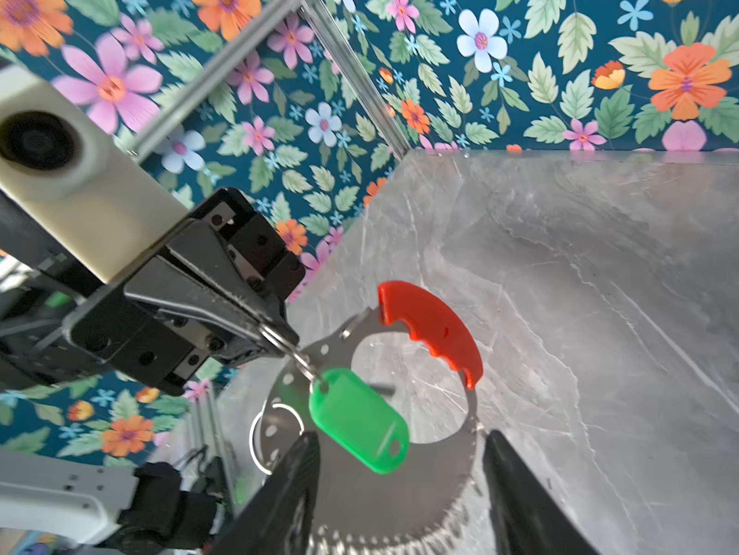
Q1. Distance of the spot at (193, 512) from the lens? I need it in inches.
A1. 19 in

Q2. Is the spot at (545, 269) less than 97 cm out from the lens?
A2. yep

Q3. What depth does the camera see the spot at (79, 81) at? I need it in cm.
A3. 54 cm

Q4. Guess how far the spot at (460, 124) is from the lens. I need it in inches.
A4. 25 in

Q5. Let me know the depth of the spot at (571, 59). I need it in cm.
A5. 39 cm

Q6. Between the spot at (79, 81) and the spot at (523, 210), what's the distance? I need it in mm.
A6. 748 mm

